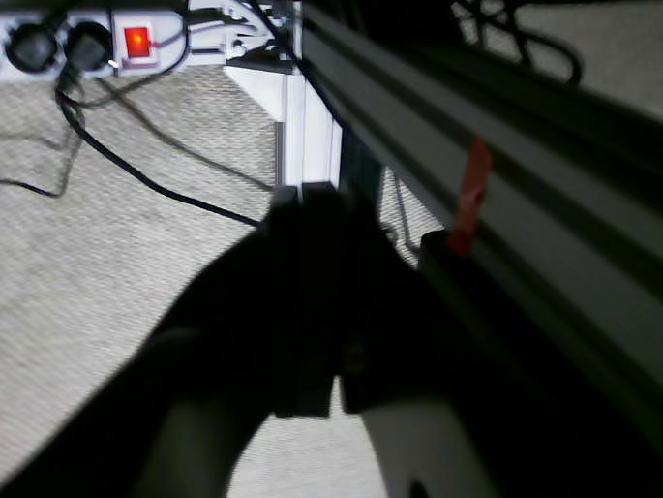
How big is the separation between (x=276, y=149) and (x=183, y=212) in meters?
0.138

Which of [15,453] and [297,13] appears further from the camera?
[15,453]

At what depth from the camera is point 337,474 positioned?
101.4 cm

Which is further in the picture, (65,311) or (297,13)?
(65,311)

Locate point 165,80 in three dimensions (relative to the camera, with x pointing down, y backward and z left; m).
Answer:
(-0.180, -0.553, 0.178)

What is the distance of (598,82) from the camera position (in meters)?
0.738

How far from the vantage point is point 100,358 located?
72.1 centimetres

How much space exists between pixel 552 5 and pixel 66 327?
747mm

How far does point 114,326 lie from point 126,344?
0.035 metres

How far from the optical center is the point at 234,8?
1.477ft

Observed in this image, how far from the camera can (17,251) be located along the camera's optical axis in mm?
603

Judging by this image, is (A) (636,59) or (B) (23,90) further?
(A) (636,59)

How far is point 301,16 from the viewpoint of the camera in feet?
1.433

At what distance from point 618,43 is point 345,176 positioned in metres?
0.437

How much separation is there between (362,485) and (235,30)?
2.945ft

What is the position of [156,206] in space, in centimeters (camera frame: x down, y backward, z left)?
(-5.1, -62.5, 21.2)

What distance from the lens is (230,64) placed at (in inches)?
19.78

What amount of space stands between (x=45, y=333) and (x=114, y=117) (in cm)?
31.1

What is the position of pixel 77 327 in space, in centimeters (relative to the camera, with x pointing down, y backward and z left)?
(10.4, -68.5, 33.6)

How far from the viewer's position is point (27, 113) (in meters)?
0.527

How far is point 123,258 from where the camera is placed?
64.9 centimetres
